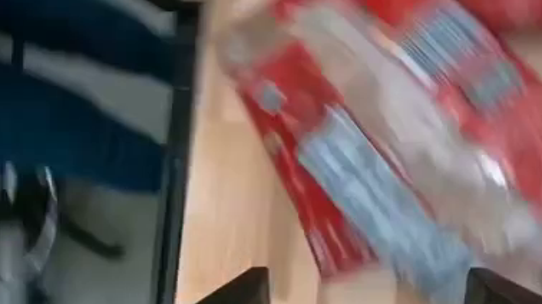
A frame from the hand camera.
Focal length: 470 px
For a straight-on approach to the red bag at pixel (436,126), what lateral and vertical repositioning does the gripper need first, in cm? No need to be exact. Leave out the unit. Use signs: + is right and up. [5, 1]
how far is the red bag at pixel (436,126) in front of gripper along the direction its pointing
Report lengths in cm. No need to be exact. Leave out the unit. 15
